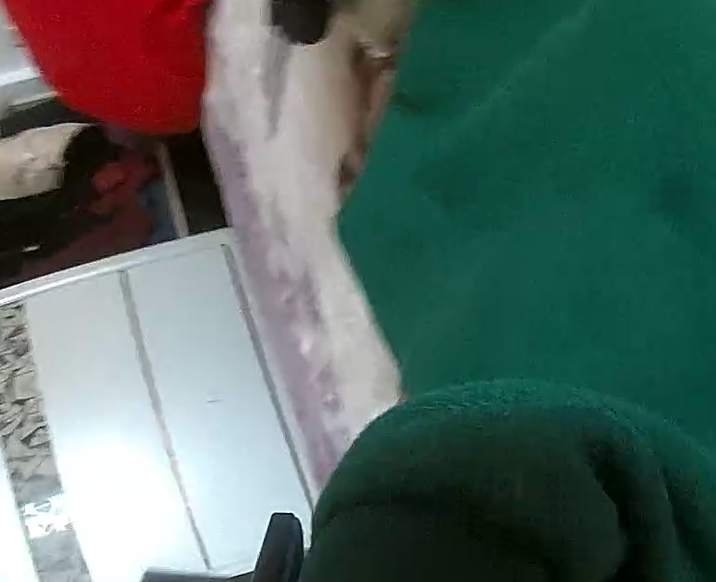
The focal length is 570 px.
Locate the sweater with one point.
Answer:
(643,201)

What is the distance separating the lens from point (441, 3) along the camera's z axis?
269 mm

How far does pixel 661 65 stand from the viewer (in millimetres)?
183

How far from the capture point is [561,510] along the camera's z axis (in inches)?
2.53

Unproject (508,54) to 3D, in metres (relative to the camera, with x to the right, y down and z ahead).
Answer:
(0.069, -0.113, 0.247)

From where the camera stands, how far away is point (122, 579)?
1.31 m

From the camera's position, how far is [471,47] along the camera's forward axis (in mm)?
264

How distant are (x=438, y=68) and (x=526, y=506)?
260 millimetres

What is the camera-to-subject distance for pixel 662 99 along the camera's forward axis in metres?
0.18

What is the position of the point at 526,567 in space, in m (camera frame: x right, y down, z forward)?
(0.022, 0.035, 0.065)

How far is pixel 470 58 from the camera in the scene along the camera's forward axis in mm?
264

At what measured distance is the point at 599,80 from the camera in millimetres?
204
